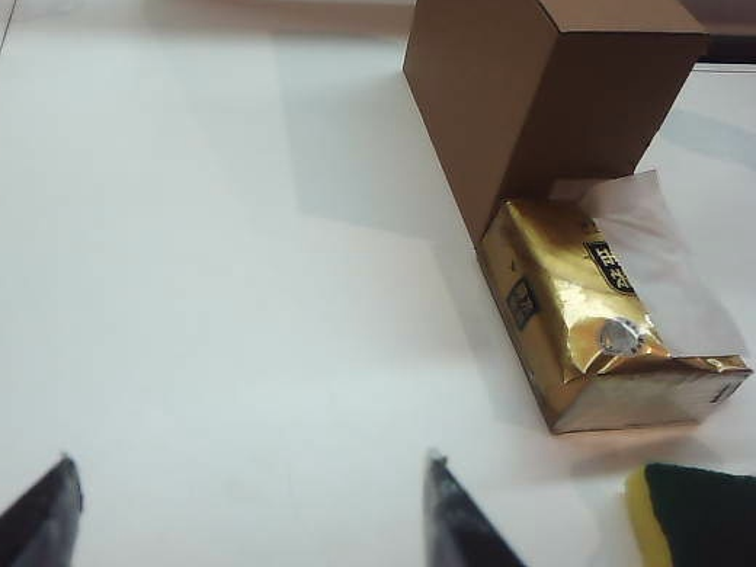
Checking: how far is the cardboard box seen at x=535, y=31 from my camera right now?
Around 37.9 centimetres.
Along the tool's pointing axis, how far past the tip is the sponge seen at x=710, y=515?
Around 15.0 centimetres.
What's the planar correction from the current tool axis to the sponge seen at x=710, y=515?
Right by 20.1 centimetres, down by 20.3 centimetres.
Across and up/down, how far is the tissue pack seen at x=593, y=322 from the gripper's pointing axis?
Right by 15.9 centimetres, down by 14.5 centimetres.
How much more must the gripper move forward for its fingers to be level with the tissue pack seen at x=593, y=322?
Around 22.6 centimetres.
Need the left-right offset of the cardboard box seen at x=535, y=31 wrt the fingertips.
Right by 13.3 centimetres.
